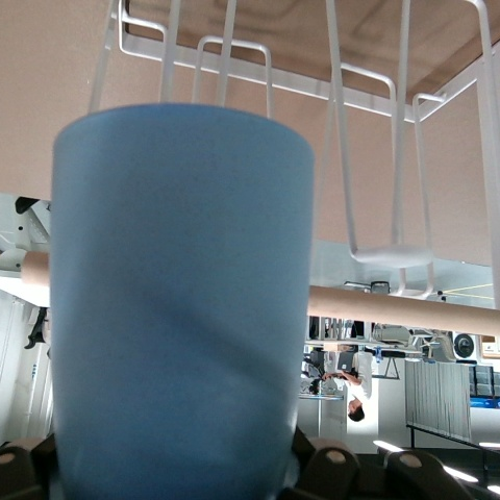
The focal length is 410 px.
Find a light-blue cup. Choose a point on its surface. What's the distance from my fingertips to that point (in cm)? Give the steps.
Where the fingertips would meet: at (186, 407), depth ≈ 16.4 cm
Light-blue cup: at (181, 213), depth ≈ 7.9 cm
Forward = object depth - fingertip depth = 7.9 - 16.4 = -8.5 cm
Right of the fingertips ≈ 0.5 cm
Down from the fingertips ≈ -7.0 cm
Total distance = √(forward² + right² + down²) = √((-8.5)² + 0.5² + (-7.0)²) = 11.0 cm
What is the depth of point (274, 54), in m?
0.264
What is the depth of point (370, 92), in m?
0.290
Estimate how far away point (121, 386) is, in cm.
8.2
